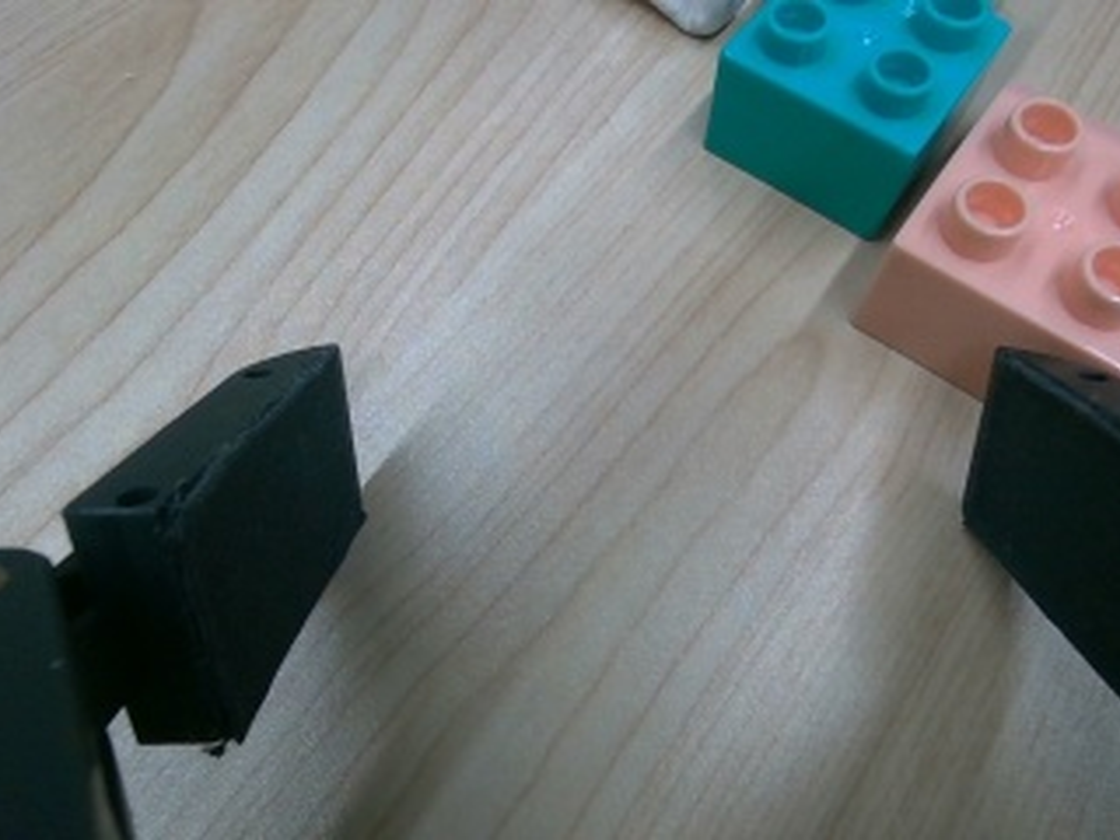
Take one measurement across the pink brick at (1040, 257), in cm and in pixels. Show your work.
Physical span ≈ 3.9 cm
Edges: (974, 391), (1105, 128)
Span in pixels = √((1105 − 974)² + (391 − 128)²) = 294 px
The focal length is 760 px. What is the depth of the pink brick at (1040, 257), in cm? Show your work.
Depth = focal length × physical span / span in pixels = 760 × 3.9 / 294 = 10.1 cm
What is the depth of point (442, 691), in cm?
9.2
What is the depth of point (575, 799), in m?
0.088
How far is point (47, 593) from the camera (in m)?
0.055
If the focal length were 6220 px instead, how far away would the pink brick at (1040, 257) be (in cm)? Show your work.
Depth = focal length × physical span / span in pixels = 6220 × 3.9 / 294 = 82.5 cm
